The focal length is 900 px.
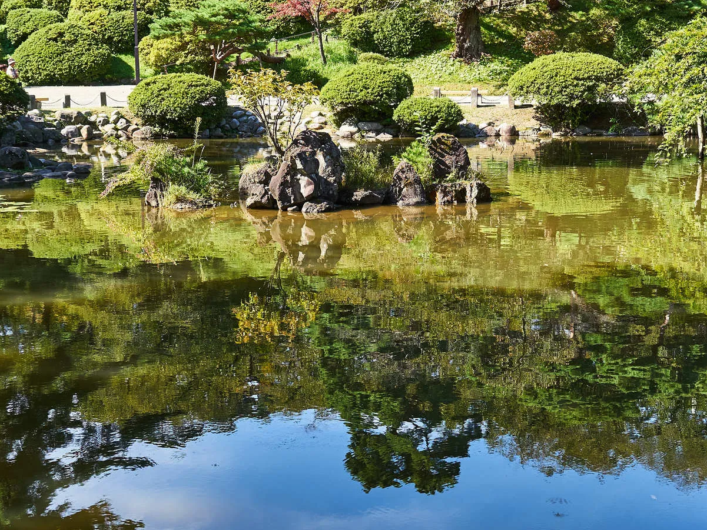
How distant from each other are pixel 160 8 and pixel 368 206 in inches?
871

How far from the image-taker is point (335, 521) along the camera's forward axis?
4522 mm

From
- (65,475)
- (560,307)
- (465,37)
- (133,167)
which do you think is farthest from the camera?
(465,37)

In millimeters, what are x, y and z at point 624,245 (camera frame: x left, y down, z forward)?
(-3190, -227, 10412)

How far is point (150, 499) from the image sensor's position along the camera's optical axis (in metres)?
4.75

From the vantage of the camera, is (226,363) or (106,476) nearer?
(106,476)

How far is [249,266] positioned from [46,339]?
9.45 ft

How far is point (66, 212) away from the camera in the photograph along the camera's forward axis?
43.6 feet

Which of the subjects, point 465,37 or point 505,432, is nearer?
point 505,432

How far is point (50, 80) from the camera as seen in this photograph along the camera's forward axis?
29.0 meters

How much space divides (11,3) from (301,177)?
977 inches

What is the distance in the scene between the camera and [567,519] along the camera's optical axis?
14.7ft

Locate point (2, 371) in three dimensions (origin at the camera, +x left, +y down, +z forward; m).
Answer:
(2.47, 0.75, 6.50)

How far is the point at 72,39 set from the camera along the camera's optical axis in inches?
1149

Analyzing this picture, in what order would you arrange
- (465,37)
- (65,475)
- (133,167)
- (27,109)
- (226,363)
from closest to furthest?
1. (65,475)
2. (226,363)
3. (133,167)
4. (27,109)
5. (465,37)

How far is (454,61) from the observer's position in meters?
30.0

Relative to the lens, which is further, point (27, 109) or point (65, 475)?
point (27, 109)

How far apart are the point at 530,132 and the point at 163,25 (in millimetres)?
12299

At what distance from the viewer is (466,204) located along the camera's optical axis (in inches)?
534

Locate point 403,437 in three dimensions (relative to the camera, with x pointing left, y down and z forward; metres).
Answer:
(-0.30, 1.04, 5.42)

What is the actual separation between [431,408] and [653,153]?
15984mm

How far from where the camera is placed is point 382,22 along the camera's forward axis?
3048 centimetres

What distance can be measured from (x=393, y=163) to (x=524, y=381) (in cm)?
980
